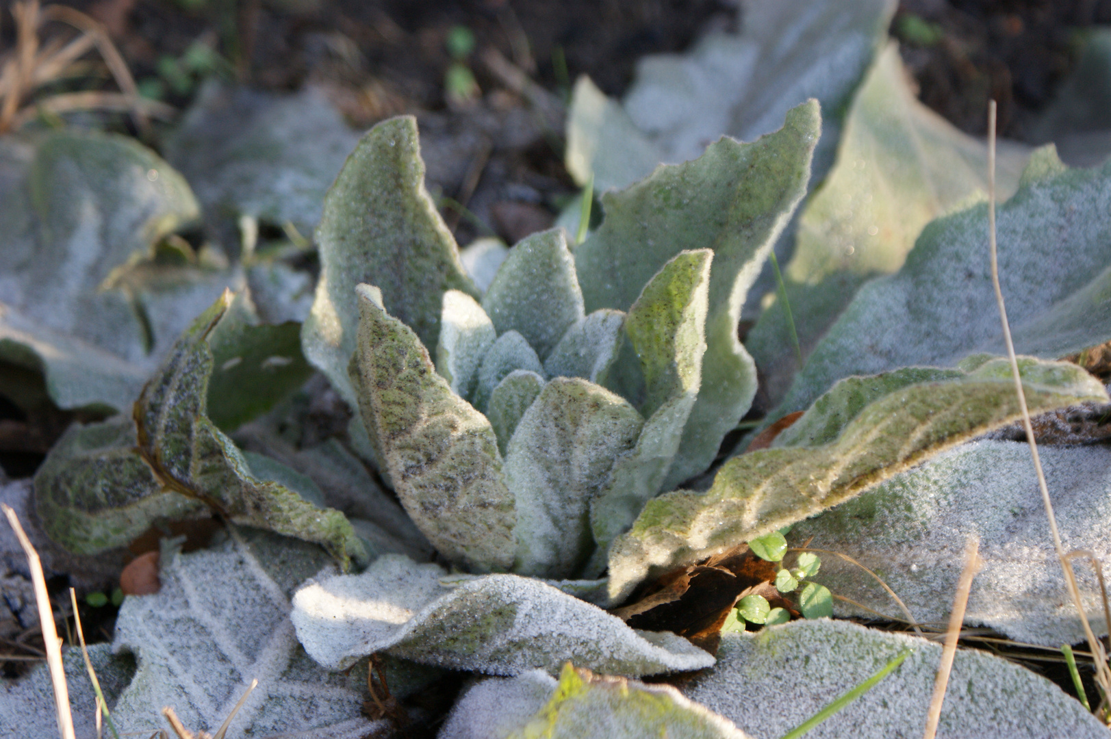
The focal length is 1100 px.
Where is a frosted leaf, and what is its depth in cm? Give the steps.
Location: (472, 625)
Opposite edges: (296, 605), (712, 658)
Apparent span = √((712 - 296)² + (658 - 605)²) = 419 px
Physical span ≈ 8.9 cm
Distance = focal length · physical span / apparent span = 1100 · 8.9 / 419 = 23.4 cm
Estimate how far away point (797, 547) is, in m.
0.26
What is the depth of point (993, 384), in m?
0.20
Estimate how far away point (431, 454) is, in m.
0.24
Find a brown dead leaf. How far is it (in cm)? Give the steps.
Location: (704, 596)
Opposite edges: (629, 625), (777, 569)
Apparent span = √((777 - 629)² + (625 - 569)²) = 158 px
Physical span ≈ 3.7 cm
Distance = focal length · physical span / apparent span = 1100 · 3.7 / 158 = 25.8 cm
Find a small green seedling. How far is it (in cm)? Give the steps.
Location: (784, 585)
Opposite edges: (723, 631), (816, 555)
Apparent span = √((816 - 723)² + (631 - 555)²) = 120 px
Physical span ≈ 2.8 cm
Distance = focal length · physical span / apparent span = 1100 · 2.8 / 120 = 25.7 cm
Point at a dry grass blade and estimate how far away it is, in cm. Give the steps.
Location: (953, 636)
Opposite edges: (927, 738), (975, 538)
Apparent span = √((975 - 927)² + (738 - 538)²) = 206 px
Physical span ≈ 4.1 cm
Distance = focal length · physical span / apparent span = 1100 · 4.1 / 206 = 21.9 cm
